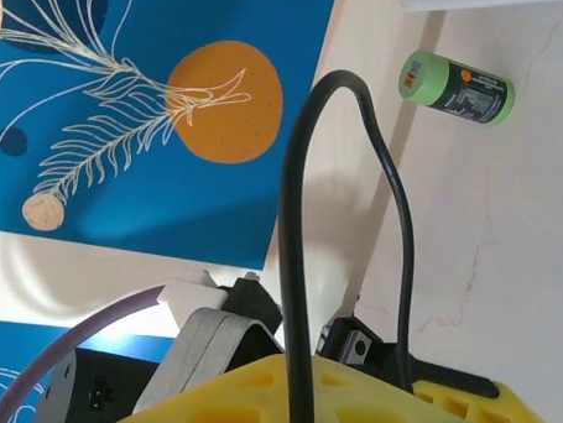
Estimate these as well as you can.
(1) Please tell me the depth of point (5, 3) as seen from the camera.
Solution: Roughly 0.555m
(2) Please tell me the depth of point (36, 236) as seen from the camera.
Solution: Roughly 0.632m
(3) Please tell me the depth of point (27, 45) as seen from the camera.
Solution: Roughly 0.572m
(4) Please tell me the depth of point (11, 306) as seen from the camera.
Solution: Roughly 0.647m
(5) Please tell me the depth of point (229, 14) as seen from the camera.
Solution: Roughly 0.621m
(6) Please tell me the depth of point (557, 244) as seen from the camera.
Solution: Roughly 0.404m
